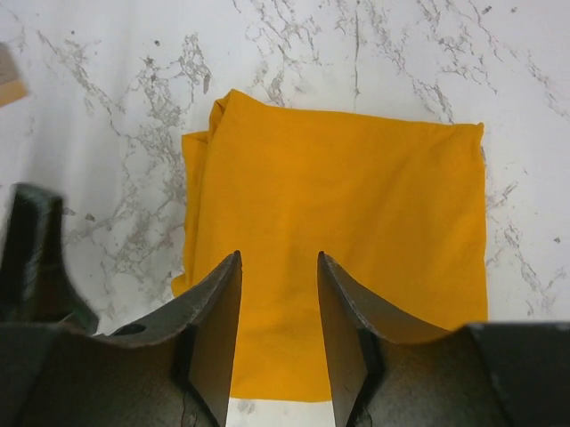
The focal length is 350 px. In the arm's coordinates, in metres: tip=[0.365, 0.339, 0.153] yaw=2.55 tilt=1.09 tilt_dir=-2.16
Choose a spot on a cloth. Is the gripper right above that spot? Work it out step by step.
Cloth: pixel (378, 193)
Spot straight below the gripper: (281, 276)
Error right in the picture ≈ 0.076 m
Error up in the picture ≈ 0.062 m
Picture right, in the arm's axes = (cos(yaw), sin(yaw)) = (cos(2.55), sin(2.55)) = (-0.830, 0.558)
Picture up, in the arm's axes = (-sin(yaw), cos(yaw)) = (-0.558, -0.830)
Move = error right × picture right + error up × picture up = 0.076 × (-0.830, 0.558) + 0.062 × (-0.558, -0.830) = (-0.098, -0.009) m
Target = tip + move = (0.365, 0.339) + (-0.098, -0.009) = (0.267, 0.330) m
Length of the move = √((-0.098)² + (-0.009)²) = 0.098 m
Lined up (within 0.02 m)? 0.098 ≥ 0.02, so no
